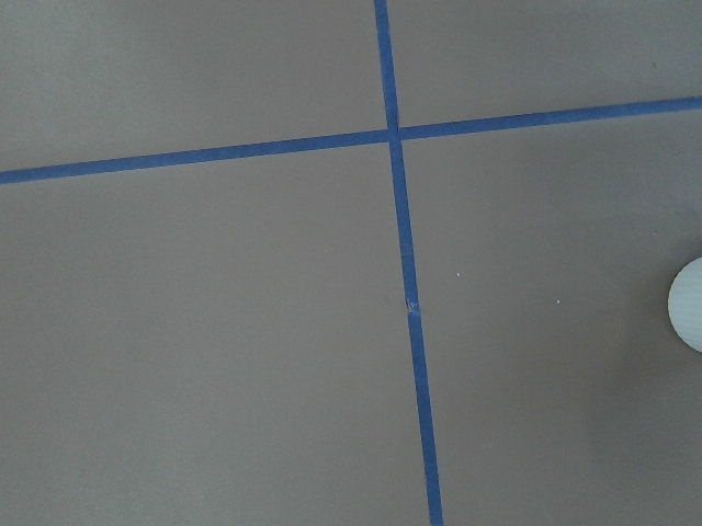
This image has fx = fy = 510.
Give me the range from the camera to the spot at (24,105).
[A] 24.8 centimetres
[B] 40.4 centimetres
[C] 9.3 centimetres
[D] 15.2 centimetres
B
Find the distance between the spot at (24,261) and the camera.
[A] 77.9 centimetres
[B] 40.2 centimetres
B
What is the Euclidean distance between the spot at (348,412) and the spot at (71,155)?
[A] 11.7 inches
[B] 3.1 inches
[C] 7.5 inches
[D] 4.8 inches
A
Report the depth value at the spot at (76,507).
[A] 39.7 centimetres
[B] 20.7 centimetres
A
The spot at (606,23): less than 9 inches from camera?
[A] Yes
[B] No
B
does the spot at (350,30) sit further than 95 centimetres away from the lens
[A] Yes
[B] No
B
